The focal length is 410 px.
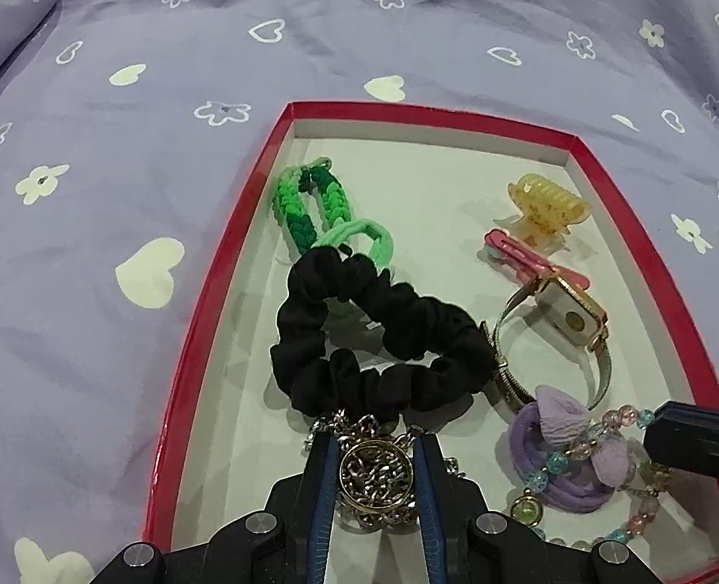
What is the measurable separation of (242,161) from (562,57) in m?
0.39

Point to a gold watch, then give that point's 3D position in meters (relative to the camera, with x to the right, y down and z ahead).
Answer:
(559,318), at (0.089, 0.010, 0.168)

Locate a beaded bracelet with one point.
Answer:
(639,517)

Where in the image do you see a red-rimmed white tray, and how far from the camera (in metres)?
(621, 288), 0.195 metres

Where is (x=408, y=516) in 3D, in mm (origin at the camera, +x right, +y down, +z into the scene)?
(15, 71, 115)

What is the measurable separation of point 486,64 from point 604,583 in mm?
416

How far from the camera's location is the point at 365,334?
16.3cm

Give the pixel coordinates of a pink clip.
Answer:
[519,255]

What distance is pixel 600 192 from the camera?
0.751 feet

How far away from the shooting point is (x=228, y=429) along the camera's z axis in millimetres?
135

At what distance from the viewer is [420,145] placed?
274 millimetres

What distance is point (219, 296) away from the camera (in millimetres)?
154

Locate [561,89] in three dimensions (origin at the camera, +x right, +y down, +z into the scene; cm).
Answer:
(19.9, -21.2, 34.1)

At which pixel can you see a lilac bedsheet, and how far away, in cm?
[95, 305], 16.3 cm

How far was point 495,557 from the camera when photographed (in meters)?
0.06

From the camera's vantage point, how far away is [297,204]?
0.670 feet

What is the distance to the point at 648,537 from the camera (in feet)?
0.35

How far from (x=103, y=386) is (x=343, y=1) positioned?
1.380ft

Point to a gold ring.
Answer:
(377, 480)

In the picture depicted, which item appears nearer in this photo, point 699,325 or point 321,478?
point 321,478

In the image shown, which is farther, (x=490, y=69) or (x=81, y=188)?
(x=490, y=69)

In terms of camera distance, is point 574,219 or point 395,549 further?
point 574,219

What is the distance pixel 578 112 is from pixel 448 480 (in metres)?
0.37
